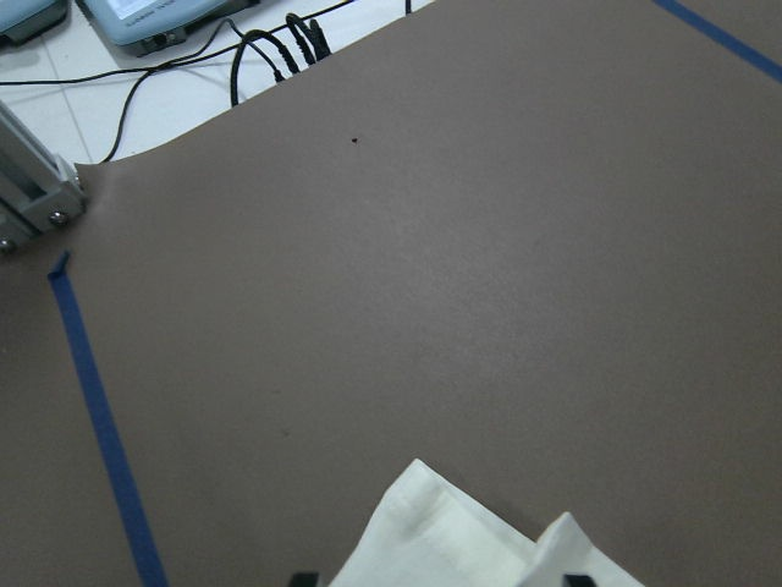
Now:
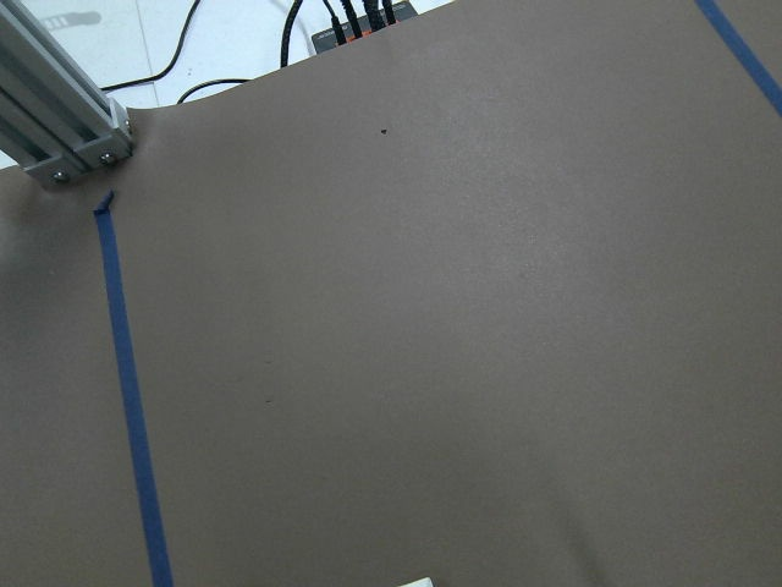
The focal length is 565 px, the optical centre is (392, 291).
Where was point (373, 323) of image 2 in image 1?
[388, 323]
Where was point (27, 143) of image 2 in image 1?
out of view
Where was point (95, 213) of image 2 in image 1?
[50, 277]
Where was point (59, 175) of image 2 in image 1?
[4, 244]
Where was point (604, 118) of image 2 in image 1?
[572, 88]
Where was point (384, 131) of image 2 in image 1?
[355, 140]
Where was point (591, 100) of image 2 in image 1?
[555, 76]
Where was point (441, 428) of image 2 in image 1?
[494, 416]
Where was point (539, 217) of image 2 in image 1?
[536, 185]
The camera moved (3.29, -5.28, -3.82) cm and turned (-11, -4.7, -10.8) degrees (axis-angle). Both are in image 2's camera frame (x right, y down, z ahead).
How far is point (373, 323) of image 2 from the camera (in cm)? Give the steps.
Same point in image 1: (388, 323)
Lens distortion: small
Corrected for the turn = (388, 323) rotated by (11, 4.7, 10.8) degrees = (439, 218)
Disparity in y = 218 − 323 = -105 px
Pixels from centre = 218 − 291 = -73 px
Depth = (focal length × move down − pixels from centre × move ahead) / disparity = (565 × (-5.28) − (-73) × (-3.82)) / (-105) = (-2983.2 − 278.86) / (-105) = -3262.06 / (-105) = 31.1 cm
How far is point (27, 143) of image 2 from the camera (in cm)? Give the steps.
Same point in image 1: out of view, so can't triangulate
Estimated depth ≈ 33.6 cm
